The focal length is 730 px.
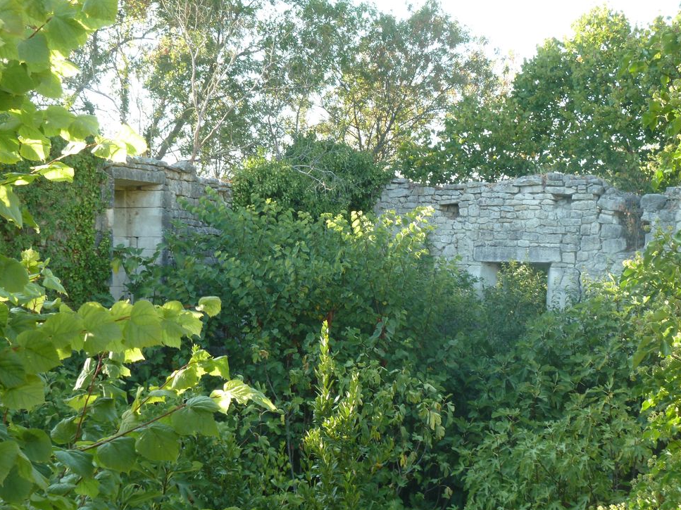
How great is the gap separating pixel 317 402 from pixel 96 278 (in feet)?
12.3

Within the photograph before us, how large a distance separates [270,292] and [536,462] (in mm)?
2467

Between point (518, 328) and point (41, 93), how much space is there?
5.69 meters

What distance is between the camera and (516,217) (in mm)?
9774

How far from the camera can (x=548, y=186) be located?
960 cm

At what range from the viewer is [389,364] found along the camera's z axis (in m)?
5.26

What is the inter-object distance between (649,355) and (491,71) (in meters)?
18.7

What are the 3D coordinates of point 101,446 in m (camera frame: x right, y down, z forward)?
(-0.43, 0.35, 1.31)

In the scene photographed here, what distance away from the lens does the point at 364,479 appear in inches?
142

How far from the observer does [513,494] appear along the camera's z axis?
3993mm

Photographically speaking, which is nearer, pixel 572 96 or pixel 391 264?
pixel 391 264

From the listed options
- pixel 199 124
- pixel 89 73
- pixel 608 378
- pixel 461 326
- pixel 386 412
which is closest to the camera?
pixel 386 412

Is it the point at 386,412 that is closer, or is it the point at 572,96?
the point at 386,412

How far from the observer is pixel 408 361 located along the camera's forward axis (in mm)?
5104

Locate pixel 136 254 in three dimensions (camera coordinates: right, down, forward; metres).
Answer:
(-1.86, -0.01, 6.62)

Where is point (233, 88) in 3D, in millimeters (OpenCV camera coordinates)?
(-2458, -3814, 16663)

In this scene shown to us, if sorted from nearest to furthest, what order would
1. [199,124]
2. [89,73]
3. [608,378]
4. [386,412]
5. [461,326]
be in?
1. [386,412]
2. [608,378]
3. [461,326]
4. [199,124]
5. [89,73]

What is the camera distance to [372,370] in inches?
170

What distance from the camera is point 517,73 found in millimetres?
14945

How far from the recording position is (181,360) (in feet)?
16.9

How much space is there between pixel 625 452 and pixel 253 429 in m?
2.32

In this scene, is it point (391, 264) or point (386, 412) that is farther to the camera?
point (391, 264)

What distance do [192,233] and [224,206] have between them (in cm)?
71
